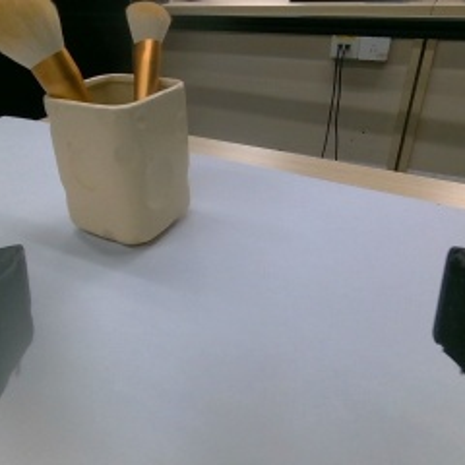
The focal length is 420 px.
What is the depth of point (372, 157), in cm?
144.6
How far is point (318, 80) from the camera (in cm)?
140.6
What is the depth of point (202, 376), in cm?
22.1
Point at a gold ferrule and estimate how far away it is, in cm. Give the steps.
Location: (55, 72)
Edges: (46, 92), (78, 73)
Size in the image = √((78 − 46)² + (92 − 73)²) = 37 px
Actual size ≈ 2.5 cm
Distance = focal length × actual size ÷ size in the image = 420 × 2.5 ÷ 37 = 28.4 cm
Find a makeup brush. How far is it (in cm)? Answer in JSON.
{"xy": [20, 22], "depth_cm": 25.6}
